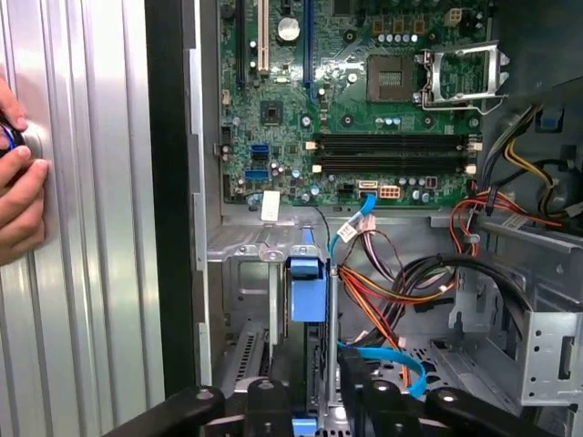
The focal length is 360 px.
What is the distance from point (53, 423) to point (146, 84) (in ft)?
1.29

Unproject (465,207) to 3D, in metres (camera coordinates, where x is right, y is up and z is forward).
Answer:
(0.159, 0.015, 0.328)

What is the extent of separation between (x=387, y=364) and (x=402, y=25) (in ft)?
1.01

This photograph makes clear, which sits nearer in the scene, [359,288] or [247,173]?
[359,288]

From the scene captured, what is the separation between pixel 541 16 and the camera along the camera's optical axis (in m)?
0.26

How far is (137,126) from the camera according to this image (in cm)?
36.0

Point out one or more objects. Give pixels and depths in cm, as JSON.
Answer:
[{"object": "disk", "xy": [307, 288], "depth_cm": 21.6}, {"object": "motherboard", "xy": [365, 117], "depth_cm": 33.6}, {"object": "table", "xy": [90, 274], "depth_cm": 38.3}]

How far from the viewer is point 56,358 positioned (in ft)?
1.30

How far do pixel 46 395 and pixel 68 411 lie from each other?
3.0 centimetres

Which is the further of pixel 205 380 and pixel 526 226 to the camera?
pixel 526 226

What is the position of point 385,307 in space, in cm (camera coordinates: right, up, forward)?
(8.9, -7.9, 33.8)

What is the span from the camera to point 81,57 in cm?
35.0

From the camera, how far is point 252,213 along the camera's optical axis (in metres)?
0.35

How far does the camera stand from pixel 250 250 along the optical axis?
21.3 centimetres

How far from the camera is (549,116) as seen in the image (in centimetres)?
34.0

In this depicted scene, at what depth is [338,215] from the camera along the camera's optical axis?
0.36 metres

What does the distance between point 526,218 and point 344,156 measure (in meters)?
0.16

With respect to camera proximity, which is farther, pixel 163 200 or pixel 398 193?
pixel 398 193
